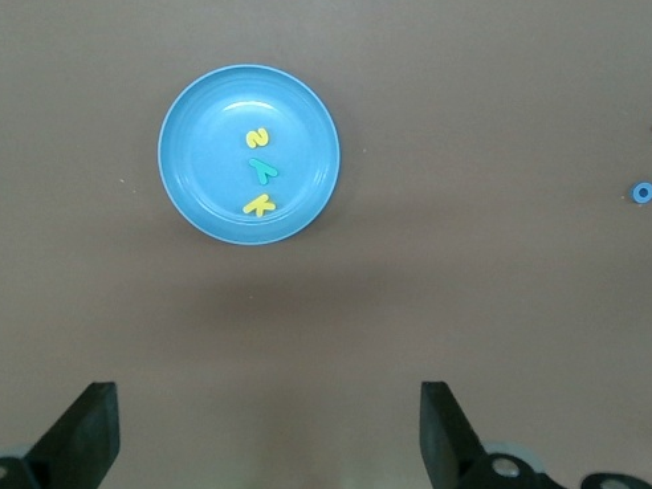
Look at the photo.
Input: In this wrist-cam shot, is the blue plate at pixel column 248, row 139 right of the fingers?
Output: No.
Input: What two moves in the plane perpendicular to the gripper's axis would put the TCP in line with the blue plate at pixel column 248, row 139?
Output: Move the gripper 5.2 centimeters left and 9.2 centimeters up.
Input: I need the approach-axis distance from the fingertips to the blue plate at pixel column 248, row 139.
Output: 41.6 centimeters in the pointing direction.
